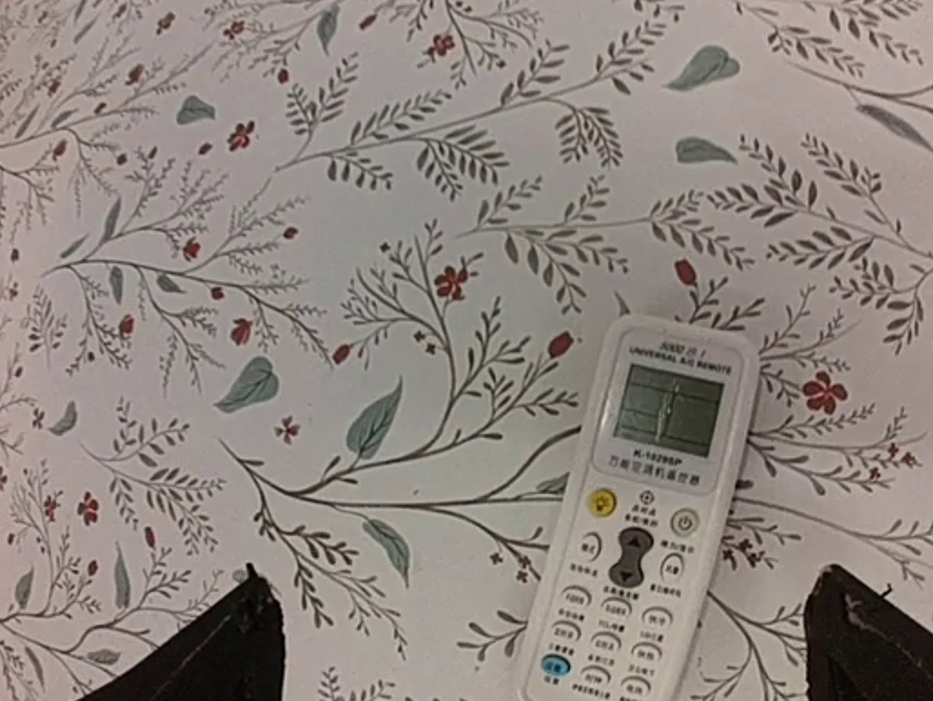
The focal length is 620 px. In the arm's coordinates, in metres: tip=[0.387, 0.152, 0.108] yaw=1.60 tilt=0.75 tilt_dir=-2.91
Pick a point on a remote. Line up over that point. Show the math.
Remote: at (634, 554)
Spot straight below the gripper: (595, 553)
Error right in the picture ≈ 0.011 m
Error up in the picture ≈ -0.001 m
Picture right, in the arm's axes = (cos(yaw), sin(yaw)) = (cos(1.60), sin(1.60)) = (-0.029, 1.000)
Picture up, in the arm's axes = (-sin(yaw), cos(yaw)) = (-1.000, -0.029)
Move = error right · picture right + error up · picture up = 0.011 · (-0.029, 1.000) + (-0.001) · (-1.000, -0.029) = (0.001, 0.011) m
Goal = tip + move = (0.387, 0.152) + (0.001, 0.011) = (0.388, 0.163) m
Distance to move = √(0.001² + 0.011²) = 0.011 m
Already lined up (within 0.02 m)? 0.011 < 0.02, so yes
